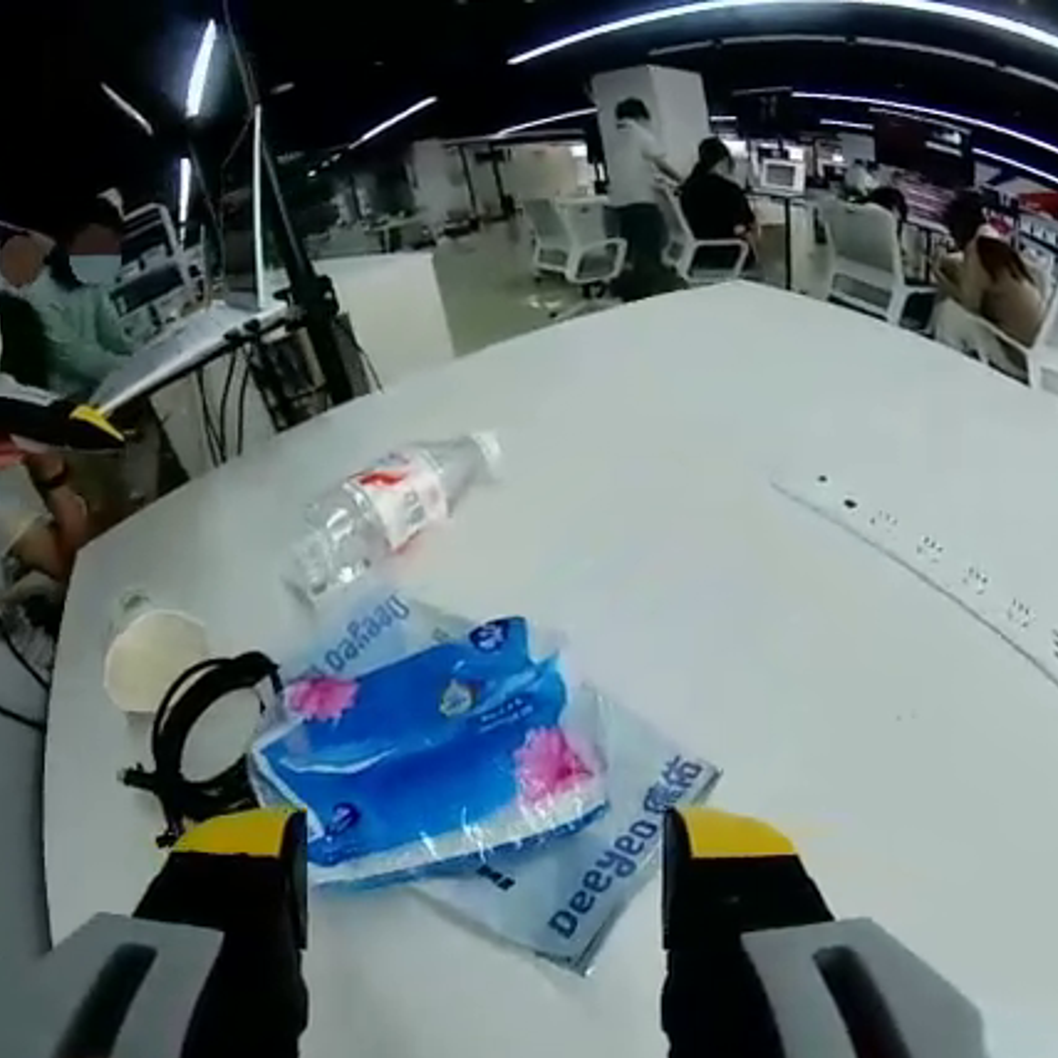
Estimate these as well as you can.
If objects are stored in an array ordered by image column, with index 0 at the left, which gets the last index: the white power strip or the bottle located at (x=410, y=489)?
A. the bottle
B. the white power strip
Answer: B. the white power strip
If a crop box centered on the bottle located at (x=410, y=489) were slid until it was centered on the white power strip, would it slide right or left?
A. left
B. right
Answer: B. right
